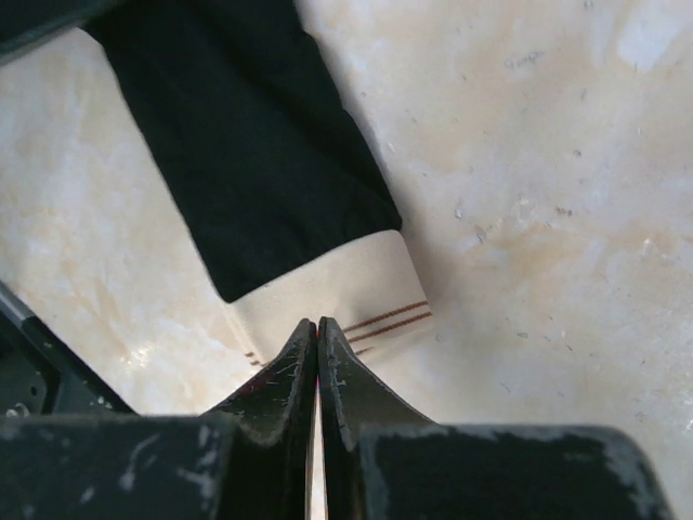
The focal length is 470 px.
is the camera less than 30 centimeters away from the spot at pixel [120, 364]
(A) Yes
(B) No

A

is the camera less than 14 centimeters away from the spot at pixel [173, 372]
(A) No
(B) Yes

A

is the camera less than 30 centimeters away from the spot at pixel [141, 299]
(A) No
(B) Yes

B

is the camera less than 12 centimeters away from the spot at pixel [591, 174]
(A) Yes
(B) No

B

